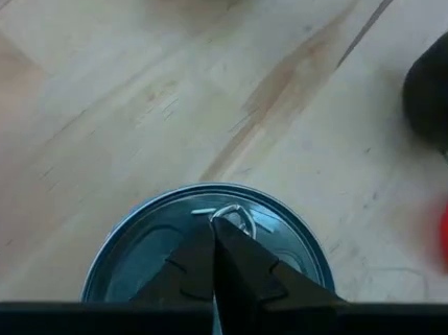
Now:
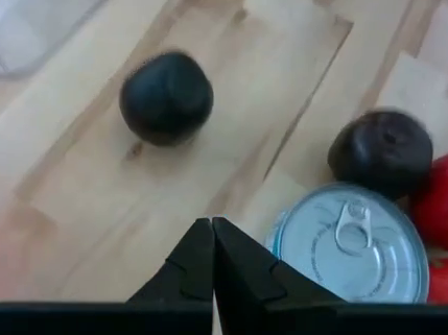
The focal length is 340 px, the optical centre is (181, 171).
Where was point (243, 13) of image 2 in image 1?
out of view
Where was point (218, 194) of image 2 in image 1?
[277, 70]
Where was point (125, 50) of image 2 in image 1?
out of view
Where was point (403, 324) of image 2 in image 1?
on the gripper
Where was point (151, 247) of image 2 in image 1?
[175, 126]
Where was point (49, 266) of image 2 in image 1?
[17, 125]
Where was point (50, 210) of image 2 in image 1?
[25, 40]
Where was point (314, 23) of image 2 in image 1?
out of view
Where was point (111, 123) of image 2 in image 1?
out of view
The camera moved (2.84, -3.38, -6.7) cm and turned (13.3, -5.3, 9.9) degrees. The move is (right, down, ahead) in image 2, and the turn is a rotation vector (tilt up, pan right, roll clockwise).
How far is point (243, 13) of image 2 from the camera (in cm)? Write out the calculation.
Match in image 1: out of view, so can't triangulate
Depth: about 27.6 cm
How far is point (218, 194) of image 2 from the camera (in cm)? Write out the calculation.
Match in image 1: (277, 70)
Lens distortion: small
With the camera's turn undone = (277, 70) rotated by (-13.3, 5.3, -9.9) degrees = (295, 133)
Shift in x = 295 - 218 = 77 px
Pixels from centre = 295 - 181 = 114 px
Depth = (focal length * move right - pixels from centre * move ahead) / shift = (340 * 2.84 - 114 * (-6.7)) / 77 = (965.6 - (-763.8)) / 77 = 1729.4 / 77 = 22.5 cm
